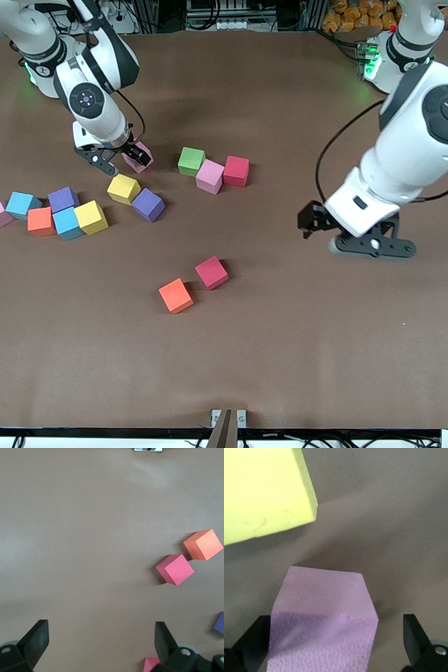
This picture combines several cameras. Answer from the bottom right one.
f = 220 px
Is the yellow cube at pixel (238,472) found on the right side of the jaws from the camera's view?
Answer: No.
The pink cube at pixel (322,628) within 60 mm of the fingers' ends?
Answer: Yes.
